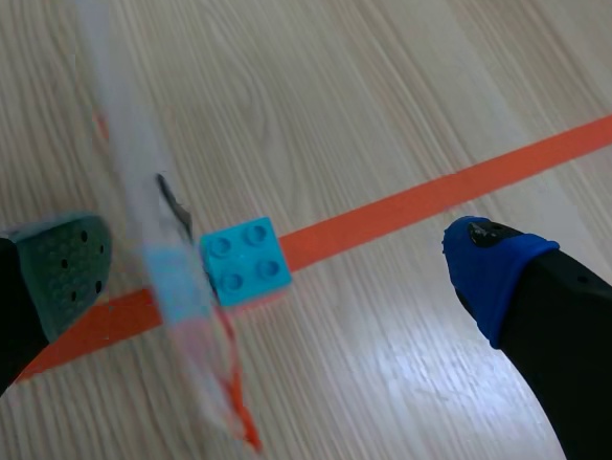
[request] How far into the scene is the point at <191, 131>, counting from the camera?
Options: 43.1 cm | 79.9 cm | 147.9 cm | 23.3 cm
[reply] 23.3 cm
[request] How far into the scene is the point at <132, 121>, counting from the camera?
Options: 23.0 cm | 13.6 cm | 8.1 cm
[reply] 23.0 cm
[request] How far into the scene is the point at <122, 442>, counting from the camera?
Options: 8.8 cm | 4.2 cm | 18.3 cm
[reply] 18.3 cm
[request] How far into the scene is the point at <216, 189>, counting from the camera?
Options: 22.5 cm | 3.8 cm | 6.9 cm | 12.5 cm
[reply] 22.5 cm
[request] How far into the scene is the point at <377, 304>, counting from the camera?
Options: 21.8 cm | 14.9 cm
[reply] 21.8 cm
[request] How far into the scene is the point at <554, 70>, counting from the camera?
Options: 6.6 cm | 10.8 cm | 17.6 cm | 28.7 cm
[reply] 28.7 cm
